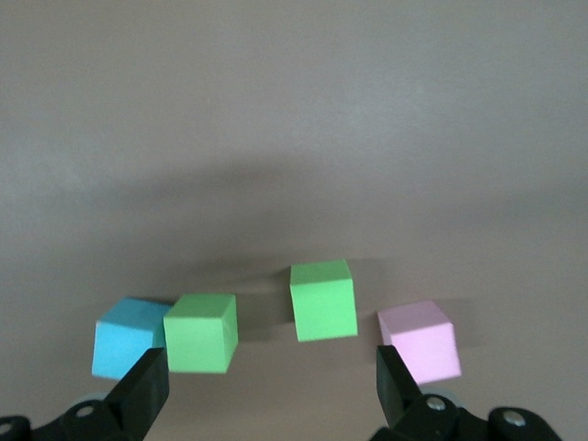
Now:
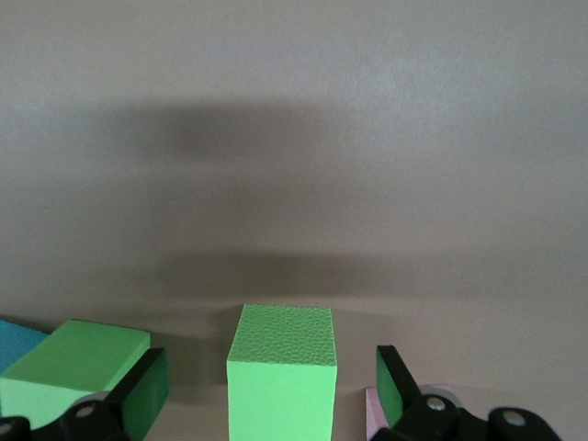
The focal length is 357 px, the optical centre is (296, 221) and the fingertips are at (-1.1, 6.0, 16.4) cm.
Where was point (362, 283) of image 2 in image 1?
[363, 240]
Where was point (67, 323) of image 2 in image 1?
[184, 295]
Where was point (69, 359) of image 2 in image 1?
[196, 307]
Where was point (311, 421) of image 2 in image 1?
[343, 317]
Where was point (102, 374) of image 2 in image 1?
[219, 310]
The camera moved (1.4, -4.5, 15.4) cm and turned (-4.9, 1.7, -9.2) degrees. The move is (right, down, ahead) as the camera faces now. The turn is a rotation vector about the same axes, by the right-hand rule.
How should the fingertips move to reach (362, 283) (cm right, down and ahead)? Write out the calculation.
In image 1: (363, 240)
Lens distortion: small
Without the rotation = (363, 240) rotated by (4.9, -1.7, 9.2) degrees = (351, 219)
Shift in y = 219 - 283 = -64 px
Pixels from centre = 219 - 221 = -2 px
Depth = (focal length × move down - pixels from centre × move ahead) / shift = (357 × (-4.5) - (-2) × 15.4) / (-64) = (-1606.5 - (-30.8)) / (-64) = -1575.7 / (-64) = 24.6 cm
Right of the camera = (x - centre x) × depth / focal length = (362 - 296) × 24.6 / 357 = 4.5 cm
Down from the camera = (y - centre y) × depth / focal length = (283 - 221) × 24.6 / 357 = 4.3 cm
From the fingertips = (right, down, depth) - fingertips = (4.5, 4.3, 24.6) - (-1.1, 6.0, 16.4) = (5.6, -1.7, 8.2) cm
Between the fingers? no
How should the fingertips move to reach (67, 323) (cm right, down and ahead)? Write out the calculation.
In image 1: (184, 295)
Lens distortion: small
Without the rotation = (184, 295) rotated by (4.9, -1.7, 9.2) degrees = (166, 245)
Shift in x = 166 - 67 = 99 px
Pixels from centre = 166 - 296 = -130 px
Depth = (focal length × move right - pixels from centre × move ahead) / shift = (357 × 1.4 - (-130) × 15.4) / 99 = (499.8 - (-2002)) / 99 = 2501.8 / 99 = 25.3 cm
Right of the camera ≈ -16.4 cm
Down from the camera ≈ 7.3 cm
From the fingertips = (right, down, depth) - fingertips = (-16.4, 7.3, 25.3) - (-1.1, 6.0, 16.4) = (-15.3, 1.3, 8.9) cm
Between the fingers? no
